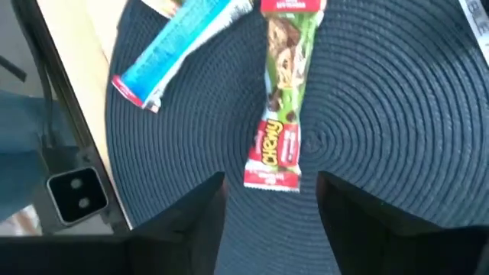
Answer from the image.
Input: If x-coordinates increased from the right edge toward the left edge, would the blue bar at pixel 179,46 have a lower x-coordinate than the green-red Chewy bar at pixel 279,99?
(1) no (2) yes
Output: (1)
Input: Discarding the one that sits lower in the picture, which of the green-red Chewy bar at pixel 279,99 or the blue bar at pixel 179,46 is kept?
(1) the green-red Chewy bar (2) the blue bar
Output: (2)
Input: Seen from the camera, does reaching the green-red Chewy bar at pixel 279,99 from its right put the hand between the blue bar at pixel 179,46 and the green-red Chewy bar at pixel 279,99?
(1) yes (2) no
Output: (2)
